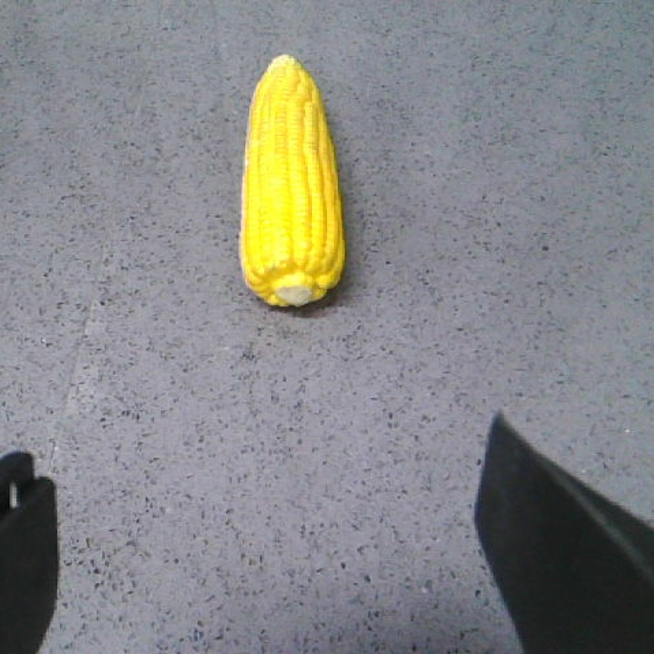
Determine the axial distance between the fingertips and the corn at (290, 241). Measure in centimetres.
20.5 centimetres.
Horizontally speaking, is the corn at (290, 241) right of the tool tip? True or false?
True.
